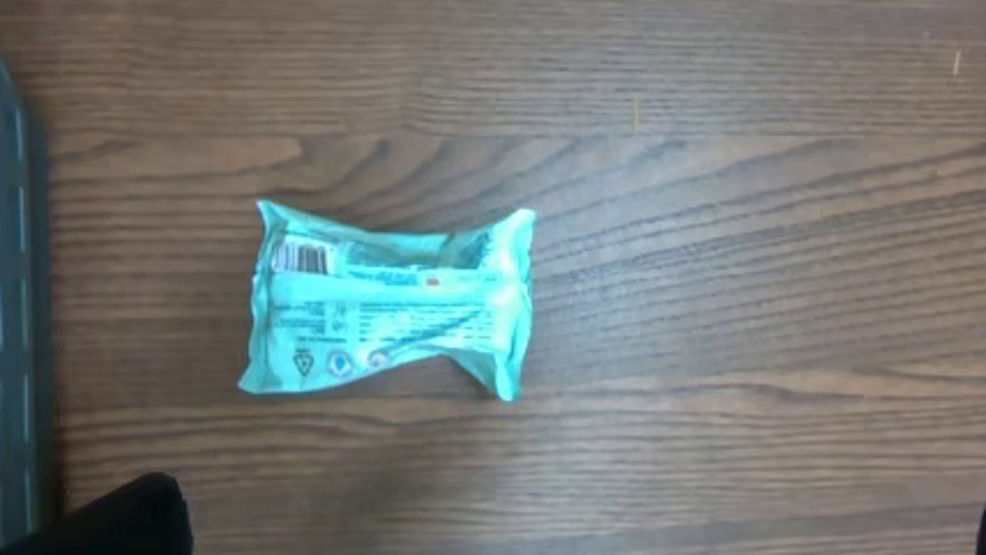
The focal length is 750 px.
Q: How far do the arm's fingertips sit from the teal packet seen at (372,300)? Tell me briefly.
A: 0.240 meters in a straight line.
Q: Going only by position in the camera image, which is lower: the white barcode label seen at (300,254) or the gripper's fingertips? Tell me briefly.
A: The gripper's fingertips are lower in the camera image.
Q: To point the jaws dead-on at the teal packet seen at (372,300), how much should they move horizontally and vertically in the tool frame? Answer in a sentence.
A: To center the teal packet seen at (372,300) on the tool axis, the gripper moves 0.086 meters to the left and 0.086 meters down.
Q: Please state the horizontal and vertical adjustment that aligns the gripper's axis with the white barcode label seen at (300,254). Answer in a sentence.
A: Move the gripper 0.117 meters to the left and 0.070 meters down.
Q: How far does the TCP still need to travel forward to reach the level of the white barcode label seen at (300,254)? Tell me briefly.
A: Around 0.218 meters forward.
